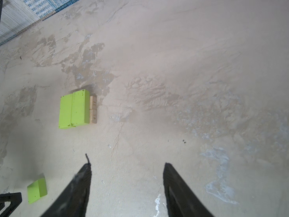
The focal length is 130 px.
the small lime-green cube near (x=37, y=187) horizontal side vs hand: left
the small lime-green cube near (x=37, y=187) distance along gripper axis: 4in
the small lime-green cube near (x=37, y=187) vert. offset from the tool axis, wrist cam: 7in down
